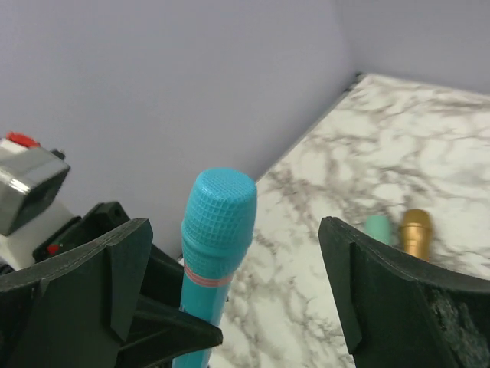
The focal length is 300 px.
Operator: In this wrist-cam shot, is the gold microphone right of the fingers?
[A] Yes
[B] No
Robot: A
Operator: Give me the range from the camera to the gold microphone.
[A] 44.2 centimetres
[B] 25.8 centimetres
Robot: A
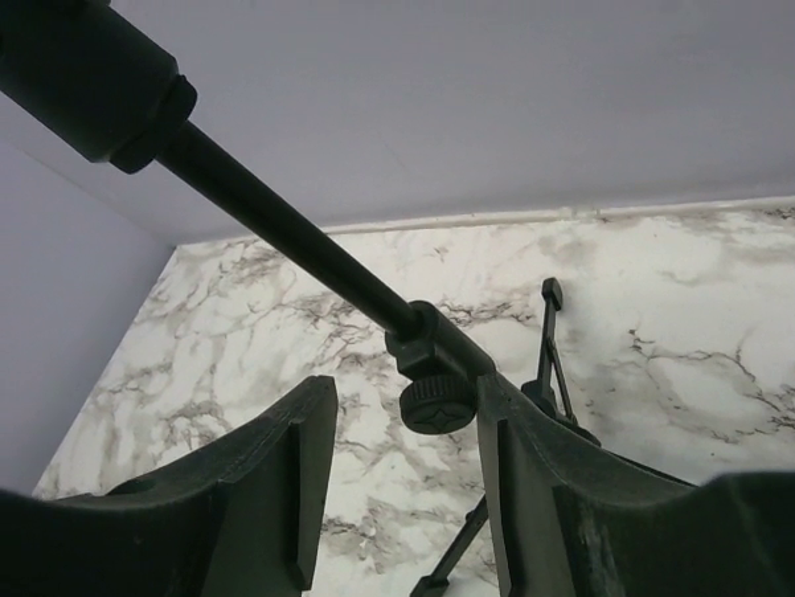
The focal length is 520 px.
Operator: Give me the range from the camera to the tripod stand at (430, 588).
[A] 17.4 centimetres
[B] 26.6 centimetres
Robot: B
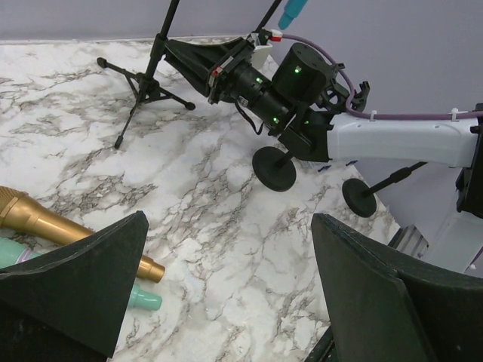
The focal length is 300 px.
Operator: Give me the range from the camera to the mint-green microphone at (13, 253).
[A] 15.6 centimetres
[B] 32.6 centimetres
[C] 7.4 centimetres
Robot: B
